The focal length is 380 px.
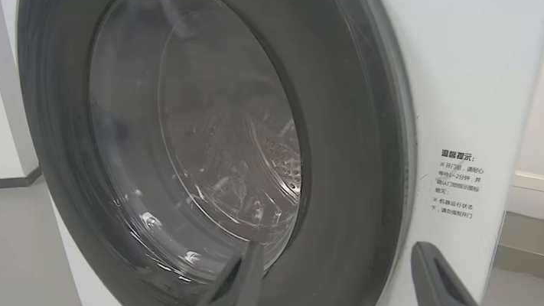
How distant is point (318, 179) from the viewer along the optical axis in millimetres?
280

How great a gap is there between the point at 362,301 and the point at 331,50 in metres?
0.179

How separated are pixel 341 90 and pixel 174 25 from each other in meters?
0.229

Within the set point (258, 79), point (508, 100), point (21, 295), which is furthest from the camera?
point (21, 295)

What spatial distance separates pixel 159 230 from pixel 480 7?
431mm

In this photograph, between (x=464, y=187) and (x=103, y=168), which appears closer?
(x=464, y=187)

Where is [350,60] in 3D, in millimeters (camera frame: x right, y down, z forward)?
(47, -54, 224)

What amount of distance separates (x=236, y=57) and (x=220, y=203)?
0.180 meters

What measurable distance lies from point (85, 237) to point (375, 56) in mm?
445

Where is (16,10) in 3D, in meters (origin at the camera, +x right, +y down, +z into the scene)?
(-0.277, -0.154, 0.455)

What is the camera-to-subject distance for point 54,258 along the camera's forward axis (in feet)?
3.508

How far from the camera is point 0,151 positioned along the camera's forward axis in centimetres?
160.4

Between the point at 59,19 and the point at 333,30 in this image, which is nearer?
the point at 333,30

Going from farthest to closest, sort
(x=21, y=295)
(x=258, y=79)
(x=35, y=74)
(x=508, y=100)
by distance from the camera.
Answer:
(x=21, y=295), (x=35, y=74), (x=258, y=79), (x=508, y=100)

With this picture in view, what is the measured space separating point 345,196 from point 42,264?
1056mm

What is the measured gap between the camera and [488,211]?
0.236m

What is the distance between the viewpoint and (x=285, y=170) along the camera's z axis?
0.372 m

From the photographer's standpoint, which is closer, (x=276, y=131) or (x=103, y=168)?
(x=276, y=131)

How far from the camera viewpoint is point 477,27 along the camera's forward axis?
0.216m

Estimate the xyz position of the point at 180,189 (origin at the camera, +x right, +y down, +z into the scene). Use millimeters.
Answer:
(-117, 48, 501)

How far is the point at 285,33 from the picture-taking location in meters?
0.260

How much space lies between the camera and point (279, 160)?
376mm

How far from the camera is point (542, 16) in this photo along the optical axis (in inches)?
7.69
